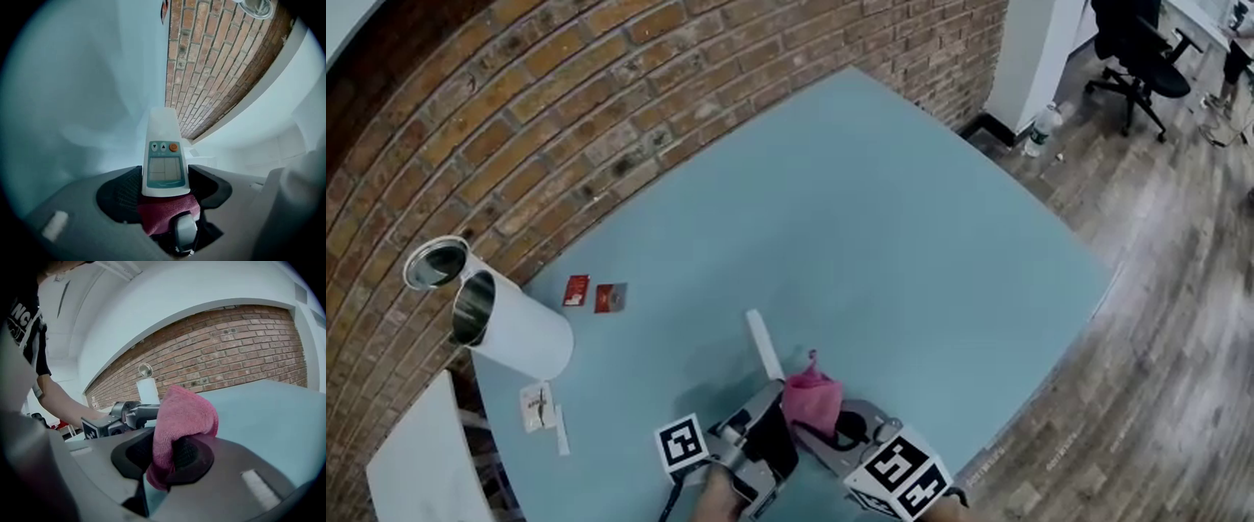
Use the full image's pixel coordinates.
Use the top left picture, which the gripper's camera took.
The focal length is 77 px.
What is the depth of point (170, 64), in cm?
39.6
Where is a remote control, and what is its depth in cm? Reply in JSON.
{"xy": [164, 153], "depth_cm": 9.2}
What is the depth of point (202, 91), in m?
0.54
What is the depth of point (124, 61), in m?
0.07
